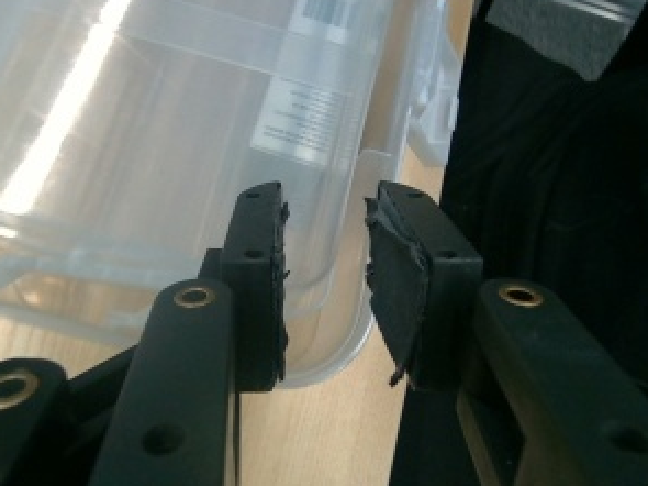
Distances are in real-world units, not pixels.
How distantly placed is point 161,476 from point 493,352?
5.0 cm

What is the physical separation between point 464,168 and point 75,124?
28.5 centimetres

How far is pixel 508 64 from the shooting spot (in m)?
0.42

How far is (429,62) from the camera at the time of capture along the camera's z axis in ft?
0.72

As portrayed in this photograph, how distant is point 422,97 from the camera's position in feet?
0.70

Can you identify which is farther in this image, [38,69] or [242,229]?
[38,69]

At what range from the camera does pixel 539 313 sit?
74 mm

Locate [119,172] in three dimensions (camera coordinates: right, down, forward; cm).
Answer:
(-11.6, -4.0, 26.4)

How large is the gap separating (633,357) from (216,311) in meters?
0.28

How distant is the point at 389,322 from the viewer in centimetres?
10.2

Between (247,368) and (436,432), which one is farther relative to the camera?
(436,432)

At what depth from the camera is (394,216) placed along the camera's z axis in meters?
0.10

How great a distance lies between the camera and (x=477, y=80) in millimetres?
417

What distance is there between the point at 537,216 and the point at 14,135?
332mm

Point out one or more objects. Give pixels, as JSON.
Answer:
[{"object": "label", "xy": [304, 108]}]

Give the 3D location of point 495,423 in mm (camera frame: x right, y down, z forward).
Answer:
(27, 29, 79)

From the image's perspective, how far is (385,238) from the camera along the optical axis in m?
0.10

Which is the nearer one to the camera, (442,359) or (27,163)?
(442,359)
